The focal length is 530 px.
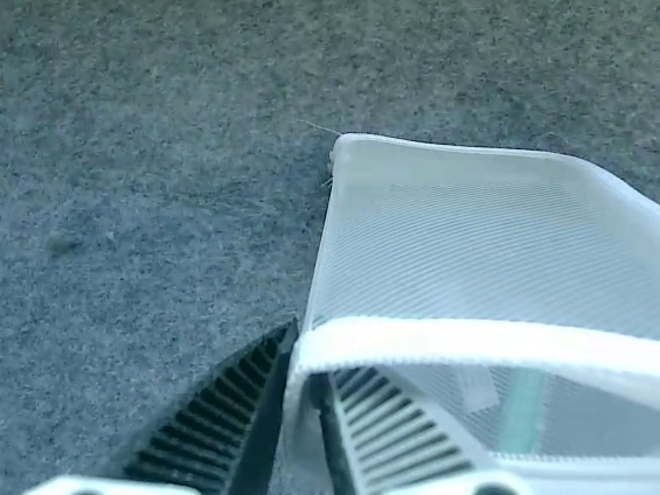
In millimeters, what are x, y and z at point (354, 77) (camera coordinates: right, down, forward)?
(15, -103, 322)

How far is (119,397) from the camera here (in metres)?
0.263

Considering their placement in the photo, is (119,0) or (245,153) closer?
(245,153)

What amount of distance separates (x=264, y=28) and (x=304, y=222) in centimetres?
13.8

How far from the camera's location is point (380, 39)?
331 mm

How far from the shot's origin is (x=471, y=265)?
10.13 inches

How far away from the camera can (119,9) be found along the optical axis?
0.353 m

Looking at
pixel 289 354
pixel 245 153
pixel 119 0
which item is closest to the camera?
pixel 289 354

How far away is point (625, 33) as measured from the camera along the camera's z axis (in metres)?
0.320

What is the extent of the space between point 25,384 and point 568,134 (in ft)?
1.051

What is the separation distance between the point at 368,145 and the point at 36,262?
19.6 cm

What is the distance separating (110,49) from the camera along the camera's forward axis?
342mm

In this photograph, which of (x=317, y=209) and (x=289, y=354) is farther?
(x=317, y=209)

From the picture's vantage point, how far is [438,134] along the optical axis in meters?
0.304

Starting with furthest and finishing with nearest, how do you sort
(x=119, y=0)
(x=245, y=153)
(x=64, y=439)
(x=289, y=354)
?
(x=119, y=0), (x=245, y=153), (x=64, y=439), (x=289, y=354)

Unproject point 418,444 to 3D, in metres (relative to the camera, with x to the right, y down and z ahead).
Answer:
(0.015, 0.034, 0.090)

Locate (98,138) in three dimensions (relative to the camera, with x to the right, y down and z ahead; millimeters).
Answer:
(-140, -66, 319)

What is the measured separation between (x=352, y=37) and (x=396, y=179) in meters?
0.108

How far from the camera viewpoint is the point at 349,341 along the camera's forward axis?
0.377 feet

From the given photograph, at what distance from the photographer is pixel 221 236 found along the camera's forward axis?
29.1 cm

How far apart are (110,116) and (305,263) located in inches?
6.18

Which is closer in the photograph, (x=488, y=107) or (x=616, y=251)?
(x=616, y=251)

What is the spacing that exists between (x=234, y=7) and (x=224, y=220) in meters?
0.151
